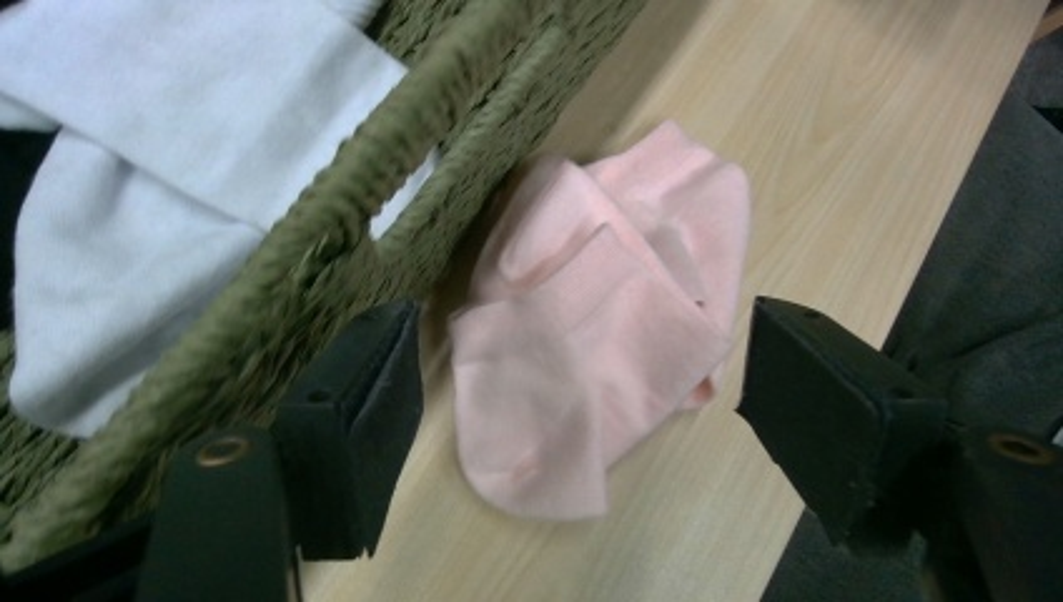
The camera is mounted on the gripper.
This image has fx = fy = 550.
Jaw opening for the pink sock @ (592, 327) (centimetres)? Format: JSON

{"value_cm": 9}

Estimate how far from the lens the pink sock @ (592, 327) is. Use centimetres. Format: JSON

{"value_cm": 18}

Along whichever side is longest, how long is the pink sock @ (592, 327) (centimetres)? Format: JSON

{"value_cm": 17}

